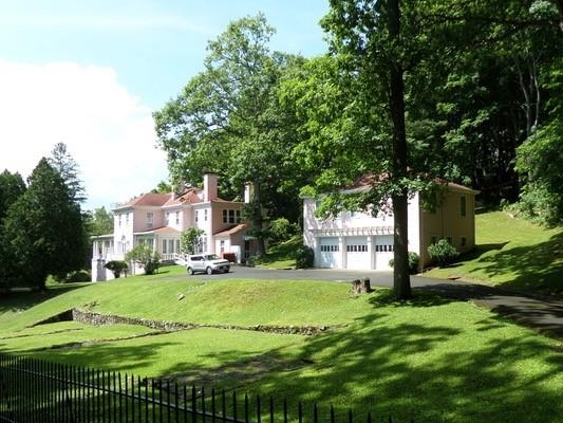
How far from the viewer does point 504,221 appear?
150 ft

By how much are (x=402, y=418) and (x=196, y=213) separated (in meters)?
52.4

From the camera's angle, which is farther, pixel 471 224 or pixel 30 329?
pixel 471 224

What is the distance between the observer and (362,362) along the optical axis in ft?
37.0

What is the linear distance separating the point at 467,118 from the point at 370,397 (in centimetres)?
4776

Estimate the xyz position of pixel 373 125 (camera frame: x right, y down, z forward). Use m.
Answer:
(3.54, -3.31, 19.94)

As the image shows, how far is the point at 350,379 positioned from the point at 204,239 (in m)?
46.8

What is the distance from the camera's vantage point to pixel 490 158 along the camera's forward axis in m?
59.7

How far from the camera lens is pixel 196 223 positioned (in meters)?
58.4

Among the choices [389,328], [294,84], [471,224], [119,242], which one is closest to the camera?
[389,328]

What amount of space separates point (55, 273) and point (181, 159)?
1727 centimetres

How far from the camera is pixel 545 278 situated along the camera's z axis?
73.4 feet

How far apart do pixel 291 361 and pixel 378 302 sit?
763 centimetres

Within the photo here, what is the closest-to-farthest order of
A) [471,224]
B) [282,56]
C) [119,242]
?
[471,224] → [282,56] → [119,242]

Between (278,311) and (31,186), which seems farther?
(31,186)

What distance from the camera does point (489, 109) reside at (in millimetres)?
48979

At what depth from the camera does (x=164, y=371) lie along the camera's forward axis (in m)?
12.5

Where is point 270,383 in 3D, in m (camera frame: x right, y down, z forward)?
(-0.21, 3.43, 10.28)

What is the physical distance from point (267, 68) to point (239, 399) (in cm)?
4328

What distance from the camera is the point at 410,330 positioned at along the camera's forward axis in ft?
45.4

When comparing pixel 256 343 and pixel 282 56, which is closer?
pixel 256 343

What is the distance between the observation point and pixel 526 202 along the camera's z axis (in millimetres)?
31841

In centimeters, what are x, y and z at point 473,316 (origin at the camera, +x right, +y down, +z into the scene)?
(556, 304, 1476)
